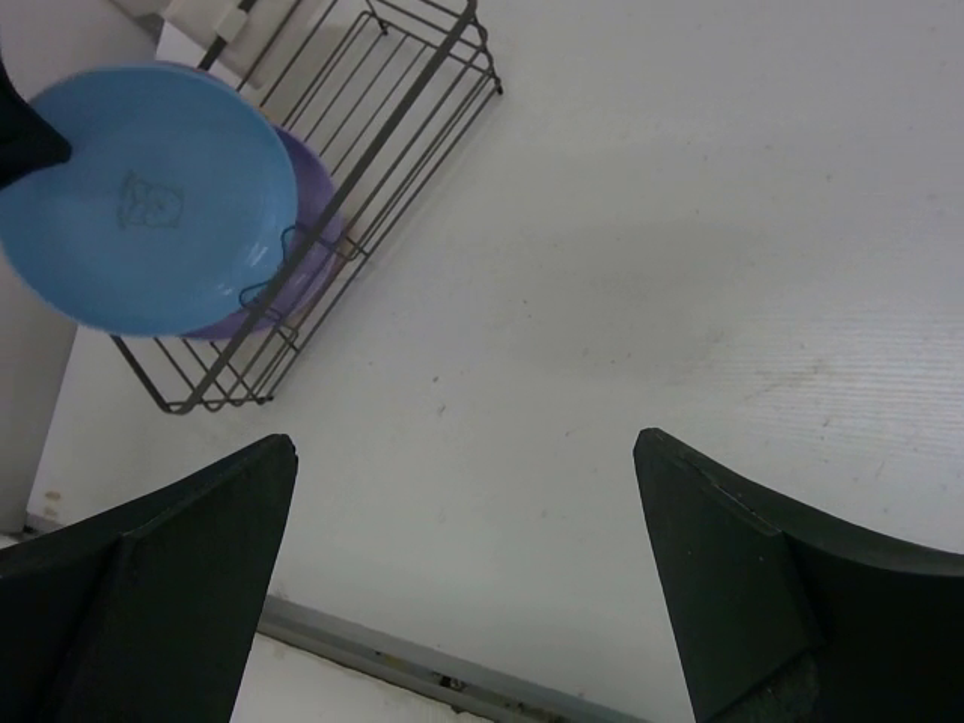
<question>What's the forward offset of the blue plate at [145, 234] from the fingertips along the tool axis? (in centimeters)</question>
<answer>Something like 26.7 centimeters.</answer>
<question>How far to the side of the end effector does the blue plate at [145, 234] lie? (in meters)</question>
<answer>Roughly 0.239 meters to the left for the blue plate at [145, 234].</answer>
